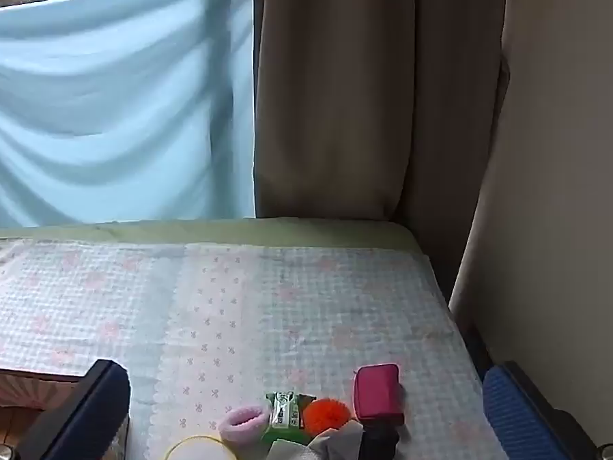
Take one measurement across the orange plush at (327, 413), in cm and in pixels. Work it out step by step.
Real span ~ 6.7 cm
Endpoints: (302, 422), (348, 407)
Apparent span = sqrt((348 - 302)**2 + (422 - 407)**2) = 48 px
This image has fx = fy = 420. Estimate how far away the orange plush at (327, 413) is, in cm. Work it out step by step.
Depth = focal length * real span / apparent span = 420 * 6.7 / 48 = 58.6 cm
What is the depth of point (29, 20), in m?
0.884
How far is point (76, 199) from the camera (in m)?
1.216
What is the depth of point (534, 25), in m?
0.660
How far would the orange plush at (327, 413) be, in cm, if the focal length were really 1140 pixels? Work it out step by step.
Depth = focal length * real span / apparent span = 1140 * 6.7 / 48 = 159.1 cm
